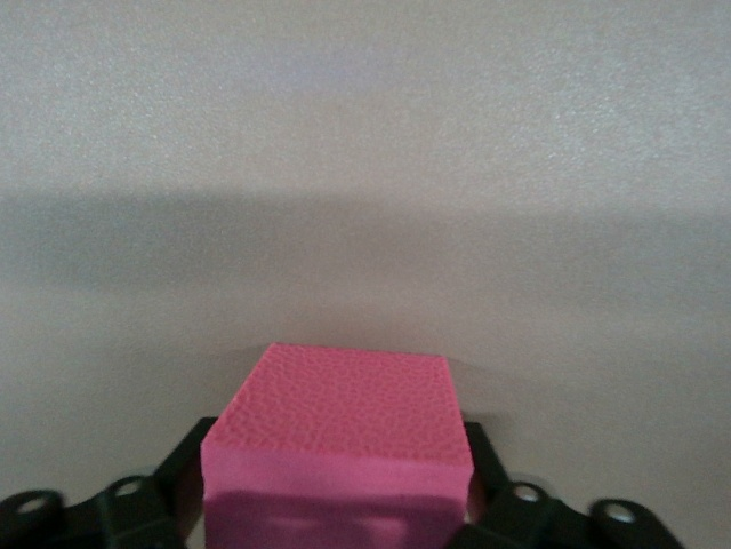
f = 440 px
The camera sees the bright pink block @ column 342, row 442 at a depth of 10.5 cm.
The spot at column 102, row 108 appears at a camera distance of 13.7 cm.
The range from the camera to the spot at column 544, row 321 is 14.6 cm.
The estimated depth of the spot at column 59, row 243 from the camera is 14.8 cm.
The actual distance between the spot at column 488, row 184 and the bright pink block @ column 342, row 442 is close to 8.6 cm.
